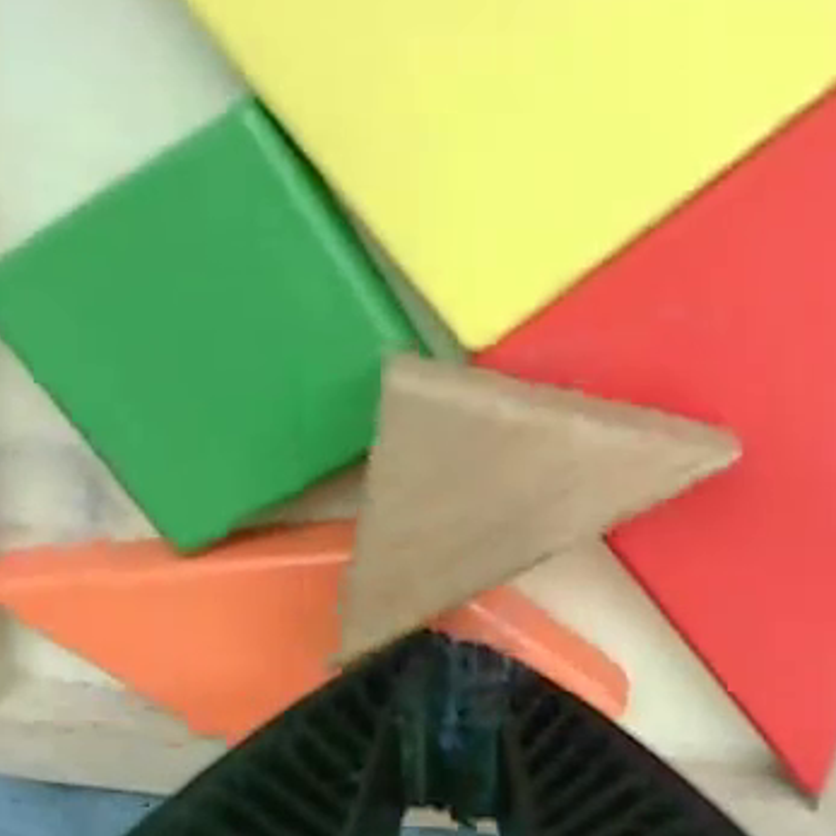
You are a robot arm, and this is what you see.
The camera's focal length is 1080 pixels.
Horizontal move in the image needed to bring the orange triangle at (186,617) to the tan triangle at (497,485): right.
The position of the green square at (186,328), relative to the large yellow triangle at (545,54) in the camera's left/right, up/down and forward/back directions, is 4 centimetres to the left, 2 centimetres down and 1 centimetre forward.
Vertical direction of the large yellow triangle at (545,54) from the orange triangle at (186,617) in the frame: up
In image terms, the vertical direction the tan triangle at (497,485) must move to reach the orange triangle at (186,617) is down.
